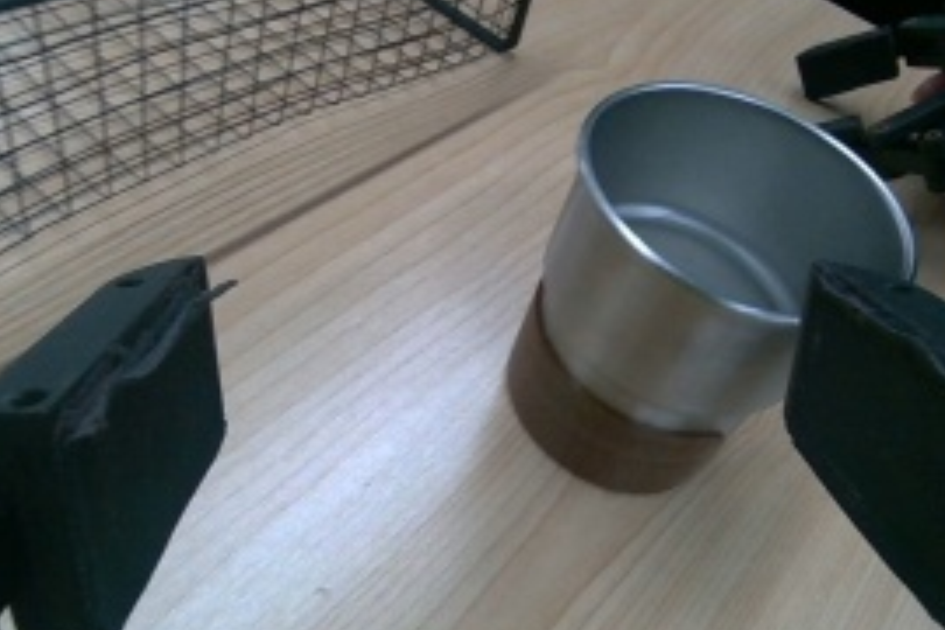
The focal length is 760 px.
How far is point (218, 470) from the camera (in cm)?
19.2
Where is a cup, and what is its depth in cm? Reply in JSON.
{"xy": [694, 292], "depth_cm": 14.5}
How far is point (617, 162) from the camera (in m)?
0.20
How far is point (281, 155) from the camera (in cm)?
26.9
